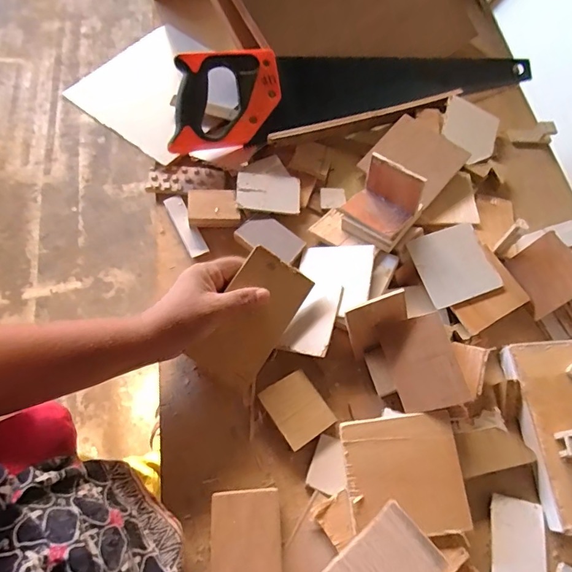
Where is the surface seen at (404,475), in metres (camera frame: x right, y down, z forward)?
(0.107, 0.173, 0.391)

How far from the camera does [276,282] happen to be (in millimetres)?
438

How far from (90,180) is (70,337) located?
4.622 feet

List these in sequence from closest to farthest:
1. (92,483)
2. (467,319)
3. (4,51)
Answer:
(92,483) → (467,319) → (4,51)

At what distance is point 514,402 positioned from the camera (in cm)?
43.0

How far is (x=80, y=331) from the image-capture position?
1.230ft

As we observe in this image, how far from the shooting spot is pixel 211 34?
0.680 meters

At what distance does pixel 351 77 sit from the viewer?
59.4 centimetres

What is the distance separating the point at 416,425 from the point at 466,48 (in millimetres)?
572

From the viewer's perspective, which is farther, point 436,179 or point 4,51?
point 4,51

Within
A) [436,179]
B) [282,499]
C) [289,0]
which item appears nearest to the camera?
[282,499]

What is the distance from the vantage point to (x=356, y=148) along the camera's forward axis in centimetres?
55.6

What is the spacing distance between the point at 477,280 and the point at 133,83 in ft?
2.004

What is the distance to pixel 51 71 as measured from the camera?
172.0 centimetres

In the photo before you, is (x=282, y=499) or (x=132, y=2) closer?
(x=282, y=499)

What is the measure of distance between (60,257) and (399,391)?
4.512ft

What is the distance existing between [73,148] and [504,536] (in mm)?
1768

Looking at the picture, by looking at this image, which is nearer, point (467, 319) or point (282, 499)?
point (282, 499)

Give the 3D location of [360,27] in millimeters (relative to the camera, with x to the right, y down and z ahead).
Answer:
(109, -377, 626)

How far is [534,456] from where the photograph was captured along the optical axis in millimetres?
411

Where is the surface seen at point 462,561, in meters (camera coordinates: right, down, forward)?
(0.154, 0.241, 0.375)

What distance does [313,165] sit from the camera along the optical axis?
540mm

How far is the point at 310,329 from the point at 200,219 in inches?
7.31
